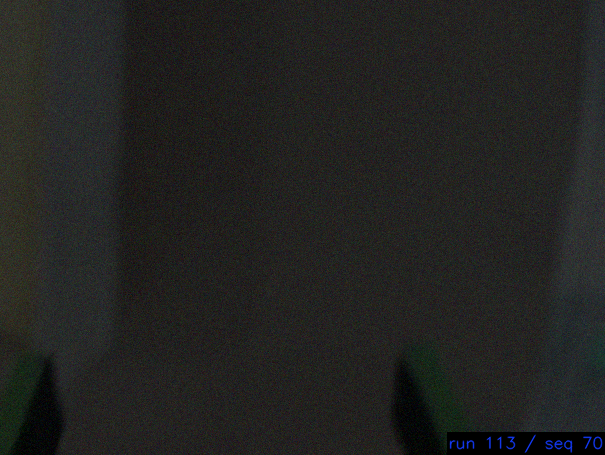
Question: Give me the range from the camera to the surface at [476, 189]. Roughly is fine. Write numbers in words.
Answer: forty-two centimetres

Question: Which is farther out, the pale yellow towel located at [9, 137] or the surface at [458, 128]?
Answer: the surface at [458, 128]

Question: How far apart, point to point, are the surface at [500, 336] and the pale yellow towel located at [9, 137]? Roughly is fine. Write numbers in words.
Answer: thirty-five centimetres

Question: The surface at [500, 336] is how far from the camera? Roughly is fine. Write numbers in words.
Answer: forty-four centimetres

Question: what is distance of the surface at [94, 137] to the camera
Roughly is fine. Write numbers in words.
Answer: thirty-two centimetres

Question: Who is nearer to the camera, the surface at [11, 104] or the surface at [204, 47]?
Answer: the surface at [11, 104]

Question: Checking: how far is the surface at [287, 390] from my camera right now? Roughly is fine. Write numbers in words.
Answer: forty-three centimetres

